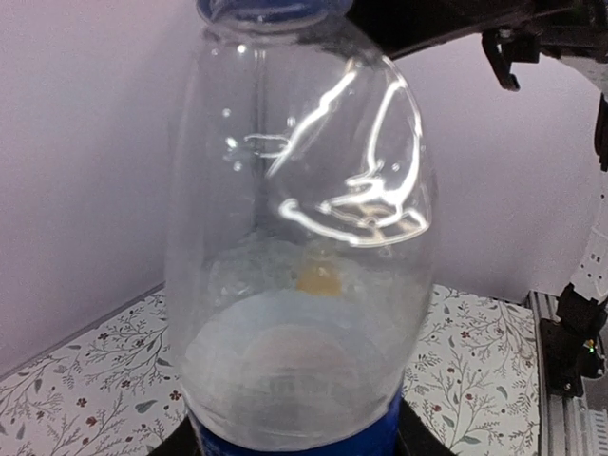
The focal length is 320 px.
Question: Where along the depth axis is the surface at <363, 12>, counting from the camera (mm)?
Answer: It's about 103 mm away.

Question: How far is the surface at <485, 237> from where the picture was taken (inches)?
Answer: 25.0 in.

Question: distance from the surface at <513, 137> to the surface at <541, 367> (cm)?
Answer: About 43.5 cm apart.

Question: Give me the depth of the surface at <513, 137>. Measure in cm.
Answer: I'd estimate 53.9 cm.

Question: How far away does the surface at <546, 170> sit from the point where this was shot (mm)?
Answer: I'd say 522 mm.

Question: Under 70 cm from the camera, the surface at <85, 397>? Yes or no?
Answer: yes

